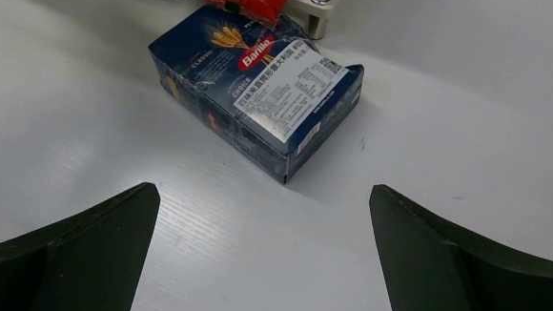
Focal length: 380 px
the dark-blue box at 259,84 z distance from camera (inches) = 14.6
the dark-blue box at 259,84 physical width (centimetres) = 20.6
